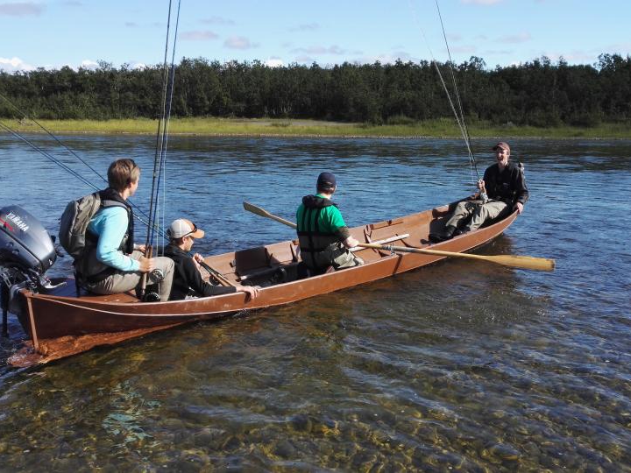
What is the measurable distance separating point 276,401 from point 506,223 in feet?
26.2

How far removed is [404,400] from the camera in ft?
20.3

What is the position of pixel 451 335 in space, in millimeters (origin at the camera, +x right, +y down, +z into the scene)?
(1665, 1215, 7876)

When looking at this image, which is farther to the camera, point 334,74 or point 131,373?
point 334,74

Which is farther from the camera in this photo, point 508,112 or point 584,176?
point 508,112

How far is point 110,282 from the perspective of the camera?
6935 mm

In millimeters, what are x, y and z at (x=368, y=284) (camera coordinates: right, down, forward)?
(831, 748, 10136)

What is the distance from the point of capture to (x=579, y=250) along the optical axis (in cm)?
1237

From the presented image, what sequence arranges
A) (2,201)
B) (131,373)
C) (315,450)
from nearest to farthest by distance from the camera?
(315,450)
(131,373)
(2,201)

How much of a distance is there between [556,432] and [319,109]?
6451 cm

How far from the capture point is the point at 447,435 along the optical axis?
5578mm

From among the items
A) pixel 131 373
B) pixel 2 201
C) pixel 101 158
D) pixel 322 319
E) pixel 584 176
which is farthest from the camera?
pixel 101 158

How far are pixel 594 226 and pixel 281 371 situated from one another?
423 inches

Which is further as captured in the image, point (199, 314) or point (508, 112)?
point (508, 112)

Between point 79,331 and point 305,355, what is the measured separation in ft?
8.11

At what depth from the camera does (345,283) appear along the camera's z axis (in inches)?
376

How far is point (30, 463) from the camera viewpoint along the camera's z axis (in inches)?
206

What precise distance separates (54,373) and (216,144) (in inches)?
1466

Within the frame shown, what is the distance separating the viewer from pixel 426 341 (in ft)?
25.3

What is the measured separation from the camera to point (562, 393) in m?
6.31

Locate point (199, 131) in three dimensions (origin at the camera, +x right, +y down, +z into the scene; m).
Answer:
(-9.65, -8.72, 54.31)

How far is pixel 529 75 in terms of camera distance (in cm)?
6389

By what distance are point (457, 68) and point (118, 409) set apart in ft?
227
